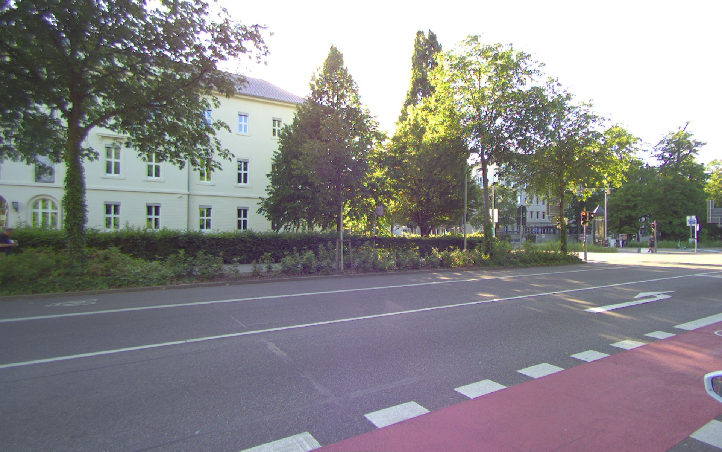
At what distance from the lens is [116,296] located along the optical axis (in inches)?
348

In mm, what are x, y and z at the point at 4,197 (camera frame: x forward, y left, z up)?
(24495, 23758, 1954)

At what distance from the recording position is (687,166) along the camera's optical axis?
52.6 m

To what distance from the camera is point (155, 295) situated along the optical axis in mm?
8909

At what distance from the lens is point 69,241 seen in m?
10.3

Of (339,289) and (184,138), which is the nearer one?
(339,289)

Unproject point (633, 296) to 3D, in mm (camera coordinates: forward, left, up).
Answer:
(8688, -6338, -1516)

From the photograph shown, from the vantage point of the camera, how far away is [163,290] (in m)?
9.81

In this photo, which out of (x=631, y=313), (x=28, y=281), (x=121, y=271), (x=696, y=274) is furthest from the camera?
(x=696, y=274)

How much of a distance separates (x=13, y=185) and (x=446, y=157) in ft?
92.9

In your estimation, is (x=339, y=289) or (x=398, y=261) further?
(x=398, y=261)

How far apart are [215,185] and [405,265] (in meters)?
21.7

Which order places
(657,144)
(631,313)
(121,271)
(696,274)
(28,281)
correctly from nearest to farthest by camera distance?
(631,313) < (28,281) < (121,271) < (696,274) < (657,144)

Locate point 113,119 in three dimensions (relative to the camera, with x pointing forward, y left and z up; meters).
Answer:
(11.78, 7.95, 3.32)

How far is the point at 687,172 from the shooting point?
2063 inches

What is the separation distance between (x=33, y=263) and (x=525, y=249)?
20.6 meters

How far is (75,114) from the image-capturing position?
1087 cm

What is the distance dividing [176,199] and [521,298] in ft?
94.0

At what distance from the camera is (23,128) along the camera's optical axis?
10.6m

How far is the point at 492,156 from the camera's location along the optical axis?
62.7ft

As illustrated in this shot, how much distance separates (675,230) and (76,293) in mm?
69033

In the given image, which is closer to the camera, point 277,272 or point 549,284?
point 549,284

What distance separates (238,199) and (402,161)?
616 inches
